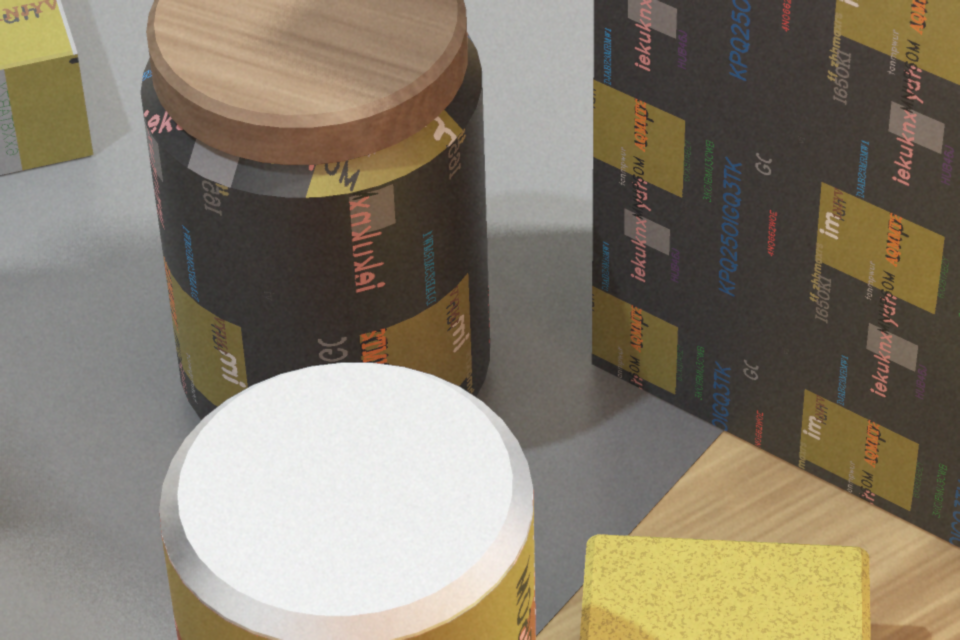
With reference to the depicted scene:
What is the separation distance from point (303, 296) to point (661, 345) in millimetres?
100

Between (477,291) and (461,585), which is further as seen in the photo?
(477,291)

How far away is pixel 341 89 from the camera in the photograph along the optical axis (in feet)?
2.134

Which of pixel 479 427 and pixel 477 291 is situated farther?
pixel 477 291

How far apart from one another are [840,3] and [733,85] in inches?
1.70

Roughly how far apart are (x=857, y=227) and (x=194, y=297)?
0.158m

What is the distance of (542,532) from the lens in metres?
0.712

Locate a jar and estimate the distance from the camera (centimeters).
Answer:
(318,188), 65.6 centimeters

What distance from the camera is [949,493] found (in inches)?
27.35

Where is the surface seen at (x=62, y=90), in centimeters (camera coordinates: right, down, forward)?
(-11.3, -6.2, 79.2)

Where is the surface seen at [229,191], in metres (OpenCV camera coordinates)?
(-0.056, -0.029, 0.659)

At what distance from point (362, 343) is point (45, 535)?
9.4 centimetres

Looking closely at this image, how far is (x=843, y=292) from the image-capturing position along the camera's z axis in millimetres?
674

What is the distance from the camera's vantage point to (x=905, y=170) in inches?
25.08

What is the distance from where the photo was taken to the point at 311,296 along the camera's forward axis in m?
0.678

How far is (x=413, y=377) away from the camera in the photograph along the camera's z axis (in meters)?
0.598

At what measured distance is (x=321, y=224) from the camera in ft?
2.171
